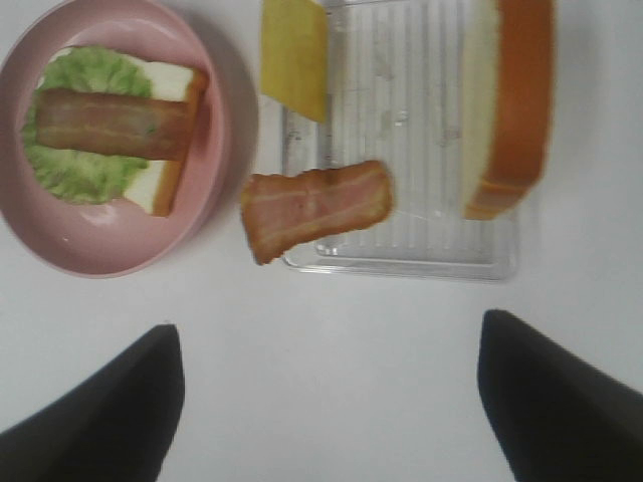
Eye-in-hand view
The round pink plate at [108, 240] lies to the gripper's left.
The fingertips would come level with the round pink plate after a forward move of 25 cm.
